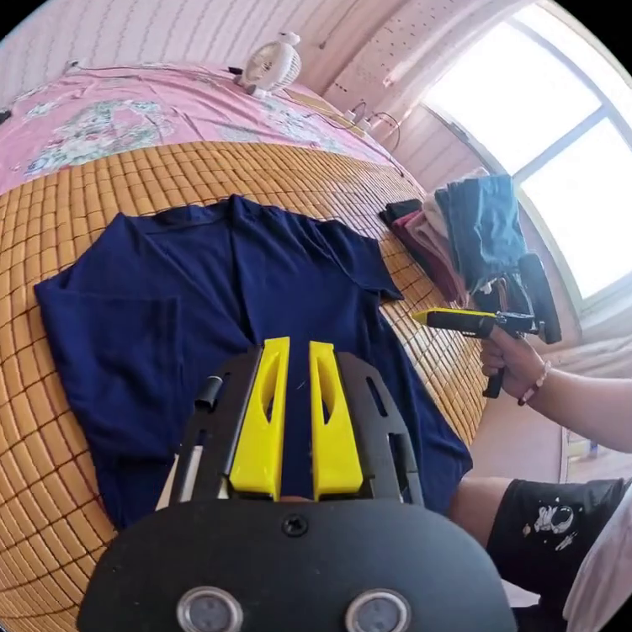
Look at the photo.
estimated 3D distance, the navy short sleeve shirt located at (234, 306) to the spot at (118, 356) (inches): 5.2
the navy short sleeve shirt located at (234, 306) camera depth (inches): 10.1
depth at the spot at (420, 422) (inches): 12.1
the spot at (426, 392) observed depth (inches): 13.5
